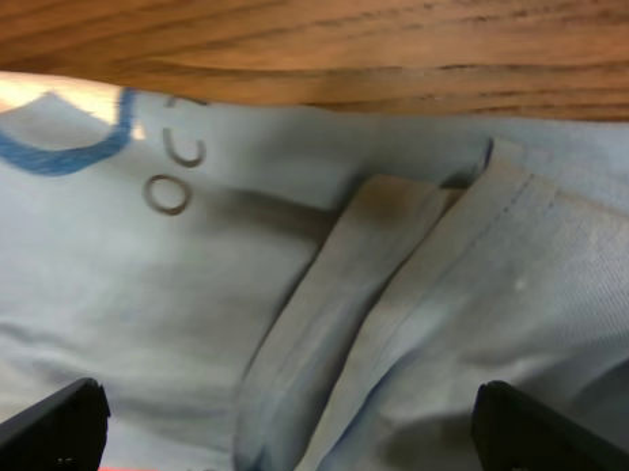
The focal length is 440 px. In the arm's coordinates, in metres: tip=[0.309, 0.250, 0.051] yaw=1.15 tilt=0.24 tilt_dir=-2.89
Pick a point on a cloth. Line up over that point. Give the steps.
Cloth: at (295, 266)
Where the gripper would land: (310, 323)
Offset right in the picture ≈ -0.005 m
Offset up in the picture ≈ 0.016 m
Picture right, in the arm's axes = (cos(yaw), sin(yaw)) = (cos(1.15), sin(1.15)) = (0.408, 0.913)
Picture up, in the arm's axes = (-sin(yaw), cos(yaw)) = (-0.913, 0.408)
Move = offset right · picture right + offset up · picture up = -0.005 · (0.408, 0.913) + 0.016 · (-0.913, 0.408) = (-0.017, 0.002) m
Goal = tip + move = (0.309, 0.250) + (-0.017, 0.002) = (0.292, 0.252) m
Length of the move = √((-0.017)² + 0.002²) = 0.017 m
Lined up already (within 0.02 m)? 0.017 < 0.02, so yes
